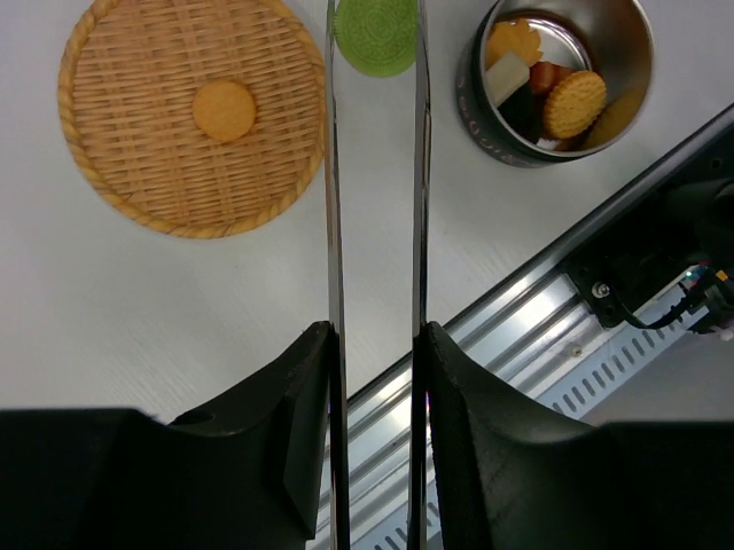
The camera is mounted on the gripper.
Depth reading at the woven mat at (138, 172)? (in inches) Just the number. 12.0
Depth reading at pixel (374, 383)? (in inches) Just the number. 14.0
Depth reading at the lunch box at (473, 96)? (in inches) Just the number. 11.7
